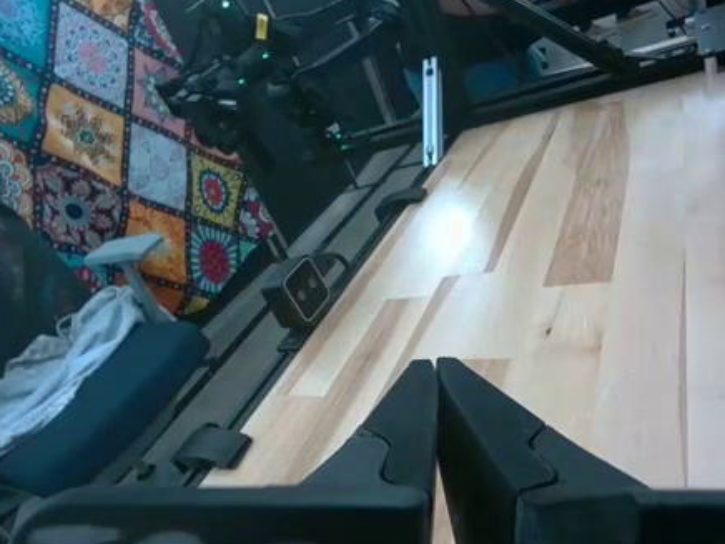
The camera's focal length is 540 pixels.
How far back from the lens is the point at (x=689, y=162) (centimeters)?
Approximately 44.7 centimeters.
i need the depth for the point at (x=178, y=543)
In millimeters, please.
Approximately 36 millimeters.
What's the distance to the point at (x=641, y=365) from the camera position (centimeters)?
Approximately 28.6 centimeters.
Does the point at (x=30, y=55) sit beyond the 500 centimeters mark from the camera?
No.
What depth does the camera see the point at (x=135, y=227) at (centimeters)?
Approximately 234.0 centimeters.
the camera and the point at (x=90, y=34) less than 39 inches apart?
No.
